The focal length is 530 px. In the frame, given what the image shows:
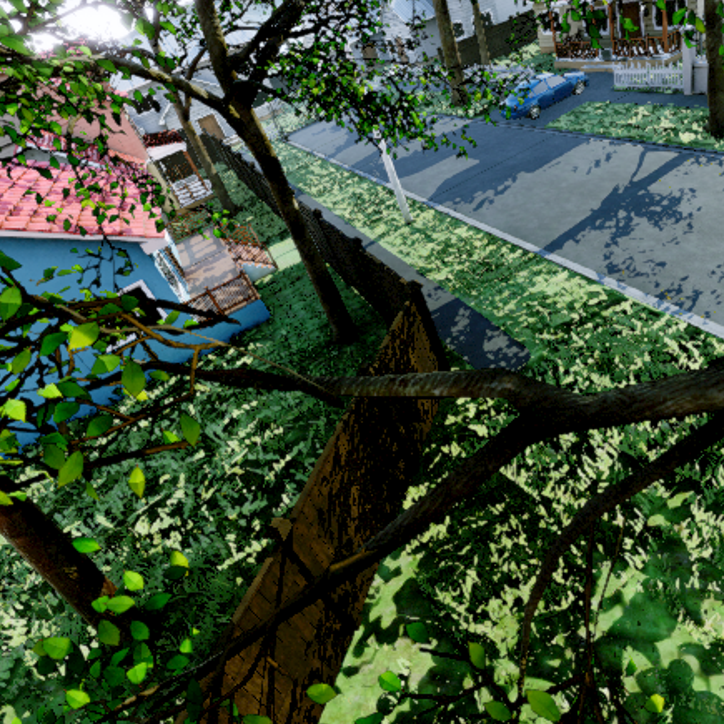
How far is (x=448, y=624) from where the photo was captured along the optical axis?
7.73m

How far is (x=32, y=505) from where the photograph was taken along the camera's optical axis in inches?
310

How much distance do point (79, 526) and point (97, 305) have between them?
11.4m

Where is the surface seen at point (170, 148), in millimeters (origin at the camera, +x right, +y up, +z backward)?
(-10400, 11866, -30192)

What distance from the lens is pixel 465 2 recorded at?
39.2 m

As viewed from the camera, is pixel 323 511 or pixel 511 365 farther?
pixel 511 365

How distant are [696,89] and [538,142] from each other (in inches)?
249

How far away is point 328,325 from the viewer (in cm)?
1555

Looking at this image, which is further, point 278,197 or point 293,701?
point 278,197

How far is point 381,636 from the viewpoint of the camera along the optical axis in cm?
807

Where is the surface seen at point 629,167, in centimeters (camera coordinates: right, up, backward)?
(906, 659, -1666)

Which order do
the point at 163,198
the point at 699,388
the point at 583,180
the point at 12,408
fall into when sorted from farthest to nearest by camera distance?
the point at 583,180
the point at 163,198
the point at 12,408
the point at 699,388

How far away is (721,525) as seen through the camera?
6948 mm

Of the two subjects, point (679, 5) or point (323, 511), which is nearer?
point (323, 511)

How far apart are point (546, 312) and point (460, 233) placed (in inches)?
237

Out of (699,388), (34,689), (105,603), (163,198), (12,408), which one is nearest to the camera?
(699,388)

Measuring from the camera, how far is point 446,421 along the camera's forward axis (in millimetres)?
10767

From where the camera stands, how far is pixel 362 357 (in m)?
13.7

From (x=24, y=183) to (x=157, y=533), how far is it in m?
12.9

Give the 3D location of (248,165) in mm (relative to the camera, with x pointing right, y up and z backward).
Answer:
(-4992, 8934, -24295)

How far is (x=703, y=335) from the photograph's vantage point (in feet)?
32.6

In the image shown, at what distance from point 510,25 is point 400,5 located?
37.6 feet

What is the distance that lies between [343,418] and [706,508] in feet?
18.1
